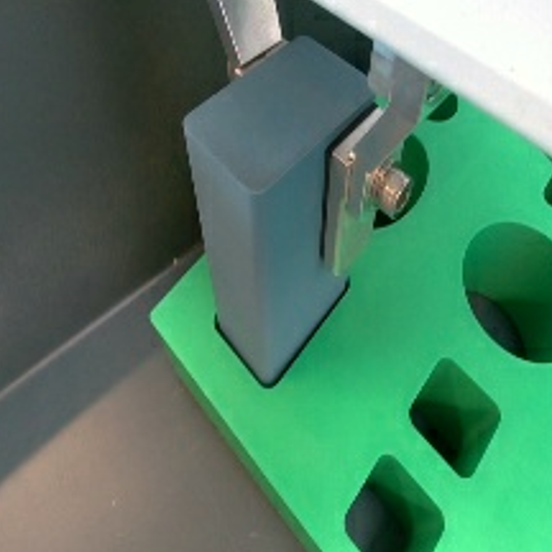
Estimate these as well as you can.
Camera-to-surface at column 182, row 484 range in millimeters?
190

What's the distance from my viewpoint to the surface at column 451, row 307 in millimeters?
171

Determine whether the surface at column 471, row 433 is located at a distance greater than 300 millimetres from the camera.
no

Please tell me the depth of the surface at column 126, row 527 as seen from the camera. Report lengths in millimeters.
183

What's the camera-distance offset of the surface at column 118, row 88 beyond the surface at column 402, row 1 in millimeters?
112

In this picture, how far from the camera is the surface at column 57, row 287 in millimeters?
204

